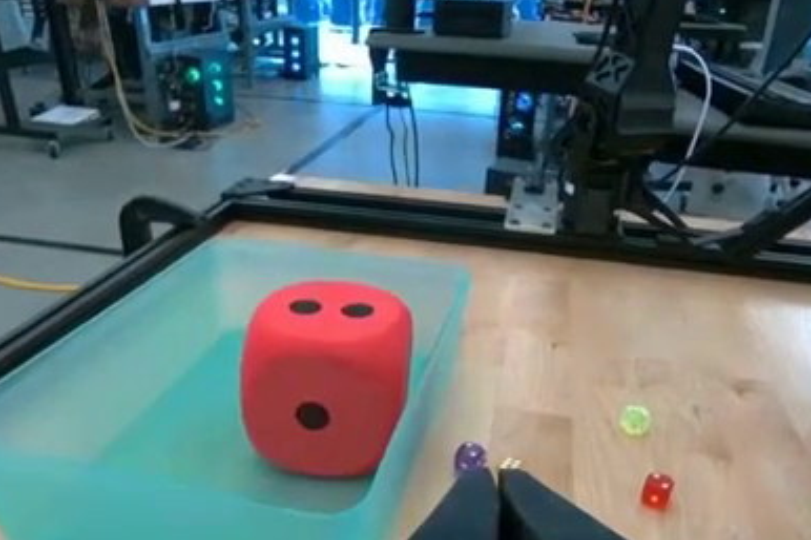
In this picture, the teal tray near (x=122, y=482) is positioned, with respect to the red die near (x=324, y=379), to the left.
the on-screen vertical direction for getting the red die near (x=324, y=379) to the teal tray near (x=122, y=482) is down
